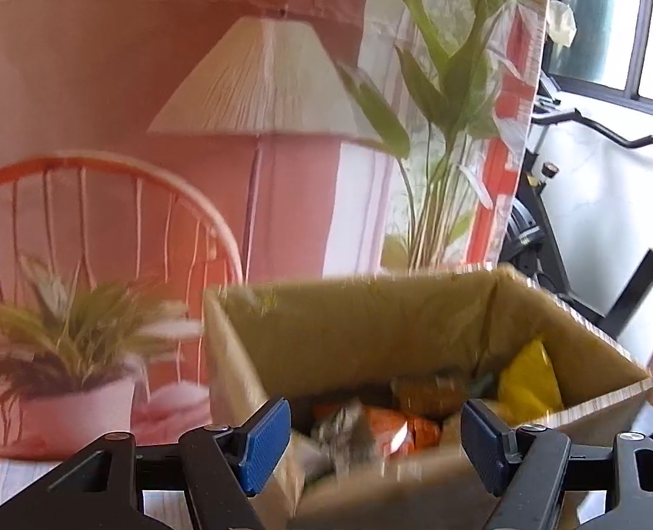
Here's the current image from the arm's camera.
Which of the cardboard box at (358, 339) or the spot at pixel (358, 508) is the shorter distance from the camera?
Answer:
The spot at pixel (358, 508).
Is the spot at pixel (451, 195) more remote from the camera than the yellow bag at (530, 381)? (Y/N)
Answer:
Y.
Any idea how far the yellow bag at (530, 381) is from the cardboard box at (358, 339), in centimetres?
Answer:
Approximately 15.6 centimetres.
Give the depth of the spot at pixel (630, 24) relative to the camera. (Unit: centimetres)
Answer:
Approximately 127.8 centimetres.
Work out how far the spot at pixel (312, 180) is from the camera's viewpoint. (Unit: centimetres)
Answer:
Approximately 51.2 centimetres.
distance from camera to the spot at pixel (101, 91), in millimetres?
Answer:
Approximately 341 millimetres.
